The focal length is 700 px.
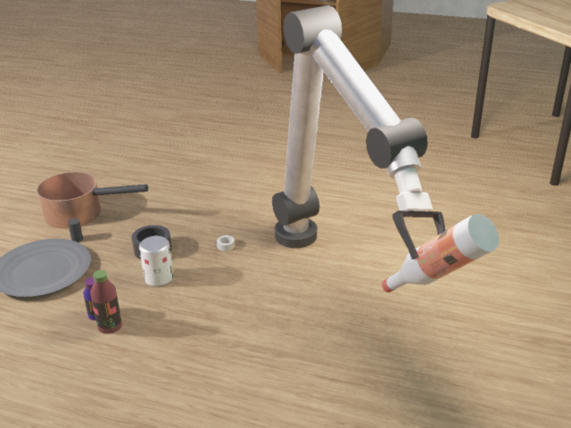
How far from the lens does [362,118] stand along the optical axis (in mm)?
1507

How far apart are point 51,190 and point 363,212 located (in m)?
0.93

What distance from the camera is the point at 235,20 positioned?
3.69 m

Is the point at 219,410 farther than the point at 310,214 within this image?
No

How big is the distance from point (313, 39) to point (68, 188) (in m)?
0.98

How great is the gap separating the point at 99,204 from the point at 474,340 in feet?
3.73

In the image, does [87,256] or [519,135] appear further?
[519,135]

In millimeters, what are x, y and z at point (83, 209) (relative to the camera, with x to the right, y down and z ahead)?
(-578, -11, 1995)

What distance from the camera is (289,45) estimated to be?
1574 millimetres

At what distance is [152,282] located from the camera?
1.76m

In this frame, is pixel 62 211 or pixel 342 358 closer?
pixel 342 358

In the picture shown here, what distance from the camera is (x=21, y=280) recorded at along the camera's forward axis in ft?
5.89

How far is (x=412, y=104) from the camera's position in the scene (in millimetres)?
2712

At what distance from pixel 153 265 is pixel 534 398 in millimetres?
924

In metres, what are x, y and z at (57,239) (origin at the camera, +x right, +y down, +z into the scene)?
(-0.630, 0.070, 1.927)

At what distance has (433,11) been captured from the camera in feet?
12.17

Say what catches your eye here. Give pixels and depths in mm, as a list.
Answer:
- cylinder (75, 230): 1922 mm
- bottle (105, 303): 1575 mm

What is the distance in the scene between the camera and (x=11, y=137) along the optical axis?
8.283 ft
